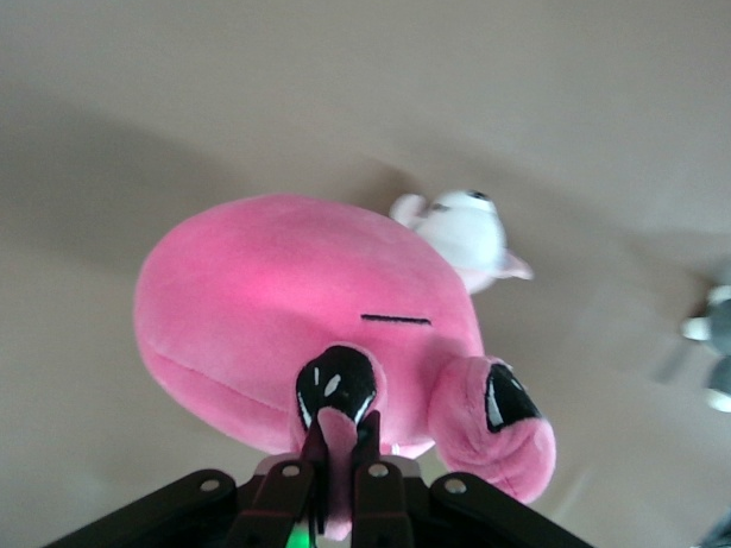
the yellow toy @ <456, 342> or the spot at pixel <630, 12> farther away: Not in frame.
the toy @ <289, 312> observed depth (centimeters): 18.0
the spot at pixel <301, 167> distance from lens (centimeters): 54.5
